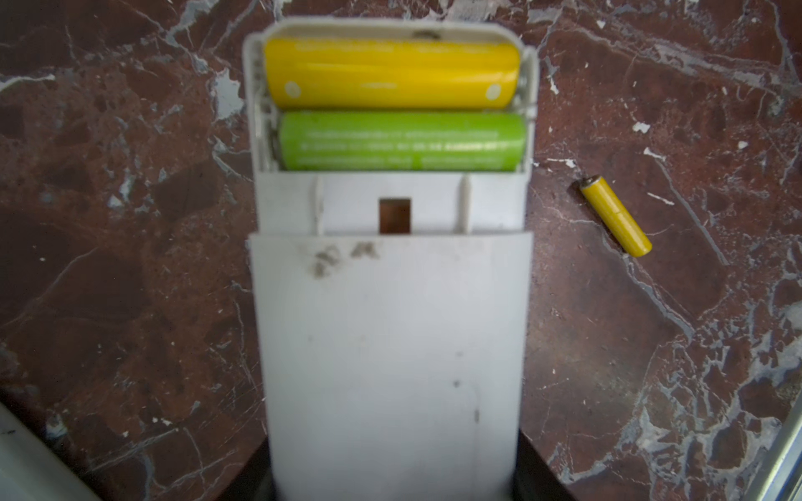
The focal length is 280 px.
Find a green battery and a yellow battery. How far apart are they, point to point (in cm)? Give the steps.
Green battery: at (405, 148), depth ≈ 4.9 cm
Yellow battery: at (594, 186), depth ≈ 13.6 cm
Offset across the image ≈ 9.4 cm
Depth offset = 13.6 - 4.9 = 8.7 cm
Distance = √(offset across the image² + depth offset²) = √(9.4² + 8.7²) = 12.8 cm
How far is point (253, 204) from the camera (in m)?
0.137
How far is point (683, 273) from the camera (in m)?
0.149
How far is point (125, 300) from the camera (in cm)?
13.7
